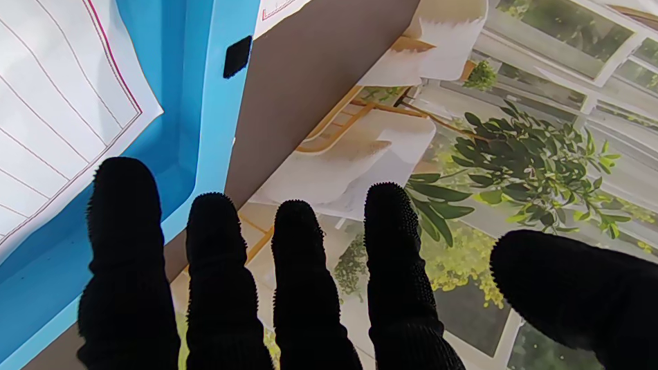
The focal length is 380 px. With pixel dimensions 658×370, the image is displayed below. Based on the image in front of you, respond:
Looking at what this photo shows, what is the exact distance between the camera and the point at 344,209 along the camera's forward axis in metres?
0.610

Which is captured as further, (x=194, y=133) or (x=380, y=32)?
(x=380, y=32)

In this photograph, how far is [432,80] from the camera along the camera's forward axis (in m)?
0.832

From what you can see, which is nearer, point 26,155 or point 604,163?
point 26,155

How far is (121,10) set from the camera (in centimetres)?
19.8

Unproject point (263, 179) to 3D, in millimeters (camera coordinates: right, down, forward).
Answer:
(-109, -10, 621)

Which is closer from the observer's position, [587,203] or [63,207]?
[63,207]

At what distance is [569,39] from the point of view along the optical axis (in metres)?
0.877

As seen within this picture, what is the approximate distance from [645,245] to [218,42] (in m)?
0.719

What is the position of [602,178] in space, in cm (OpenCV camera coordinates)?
(48.8, -1.1, 71.2)

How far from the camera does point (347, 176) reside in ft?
2.115

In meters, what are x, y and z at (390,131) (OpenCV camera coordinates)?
(0.113, -0.101, 0.715)

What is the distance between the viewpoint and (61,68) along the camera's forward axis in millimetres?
182

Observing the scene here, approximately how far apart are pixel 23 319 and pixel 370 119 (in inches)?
24.11

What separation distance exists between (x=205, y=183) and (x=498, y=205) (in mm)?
510

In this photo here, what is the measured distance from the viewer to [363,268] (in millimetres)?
564

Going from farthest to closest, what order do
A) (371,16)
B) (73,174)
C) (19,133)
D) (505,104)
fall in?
1. (505,104)
2. (371,16)
3. (73,174)
4. (19,133)

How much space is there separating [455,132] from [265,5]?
19.67 inches

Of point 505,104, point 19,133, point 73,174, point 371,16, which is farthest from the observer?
point 505,104

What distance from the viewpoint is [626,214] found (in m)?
0.665

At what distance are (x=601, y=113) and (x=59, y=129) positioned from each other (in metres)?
0.960

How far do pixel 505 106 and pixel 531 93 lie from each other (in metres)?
0.091

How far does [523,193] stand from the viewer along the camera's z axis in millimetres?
668
